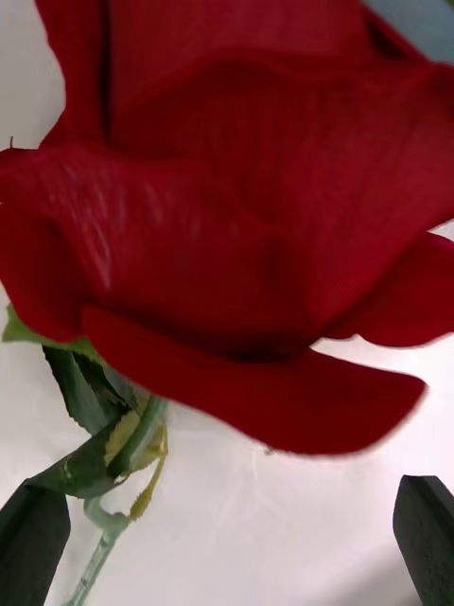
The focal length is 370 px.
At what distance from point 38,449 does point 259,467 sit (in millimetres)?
78

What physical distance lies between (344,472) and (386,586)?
0.082m

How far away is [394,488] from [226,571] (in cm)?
8.1

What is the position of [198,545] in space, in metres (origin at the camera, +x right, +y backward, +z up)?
(-0.010, -0.152, -0.100)

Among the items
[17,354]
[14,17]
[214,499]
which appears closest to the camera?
[14,17]

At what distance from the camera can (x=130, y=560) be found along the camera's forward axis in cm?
15.3

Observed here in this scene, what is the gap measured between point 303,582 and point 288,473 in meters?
0.070

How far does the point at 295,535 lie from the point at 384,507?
0.038 metres

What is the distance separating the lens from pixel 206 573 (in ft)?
0.525

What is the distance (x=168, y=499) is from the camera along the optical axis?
140 millimetres

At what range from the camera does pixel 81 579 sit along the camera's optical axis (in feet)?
0.512

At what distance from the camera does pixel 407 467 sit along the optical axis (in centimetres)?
14.3

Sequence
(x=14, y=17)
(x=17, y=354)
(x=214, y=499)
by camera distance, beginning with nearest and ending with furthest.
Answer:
1. (x=14, y=17)
2. (x=17, y=354)
3. (x=214, y=499)

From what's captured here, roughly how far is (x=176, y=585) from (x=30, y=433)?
10.0cm

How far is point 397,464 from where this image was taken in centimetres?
14.2

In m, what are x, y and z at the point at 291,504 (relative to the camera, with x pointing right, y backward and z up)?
(0.028, -0.146, -0.079)

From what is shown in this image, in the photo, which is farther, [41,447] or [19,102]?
[41,447]

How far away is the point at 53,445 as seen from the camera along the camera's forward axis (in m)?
0.126

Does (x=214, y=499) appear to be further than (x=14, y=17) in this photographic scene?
Yes

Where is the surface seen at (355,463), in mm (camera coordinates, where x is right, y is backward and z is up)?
(50, -140, -60)

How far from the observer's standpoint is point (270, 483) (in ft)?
0.461

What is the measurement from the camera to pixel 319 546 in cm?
15.8

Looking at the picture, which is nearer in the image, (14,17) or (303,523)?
(14,17)
